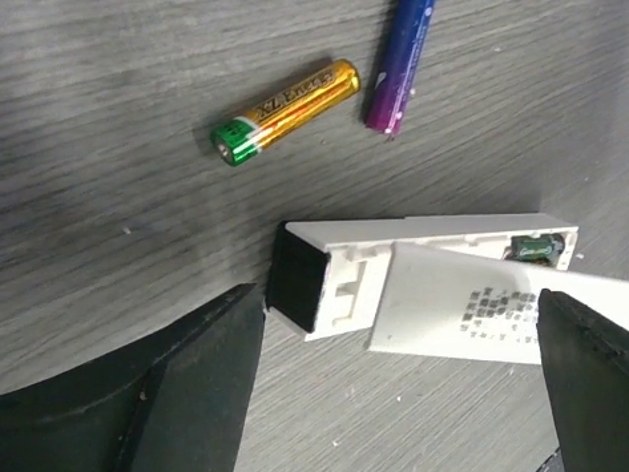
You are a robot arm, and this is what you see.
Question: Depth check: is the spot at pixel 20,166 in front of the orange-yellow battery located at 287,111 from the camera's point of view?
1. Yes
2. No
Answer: 1

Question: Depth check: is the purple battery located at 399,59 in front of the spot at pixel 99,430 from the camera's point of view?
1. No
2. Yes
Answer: 1

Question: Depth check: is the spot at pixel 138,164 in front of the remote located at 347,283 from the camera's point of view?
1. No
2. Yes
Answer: 2

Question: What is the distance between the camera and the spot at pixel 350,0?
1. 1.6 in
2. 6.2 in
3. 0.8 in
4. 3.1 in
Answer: 2

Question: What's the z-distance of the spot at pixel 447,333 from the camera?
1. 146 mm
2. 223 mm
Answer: 1

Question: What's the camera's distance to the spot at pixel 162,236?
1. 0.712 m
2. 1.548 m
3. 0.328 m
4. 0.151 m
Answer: 4

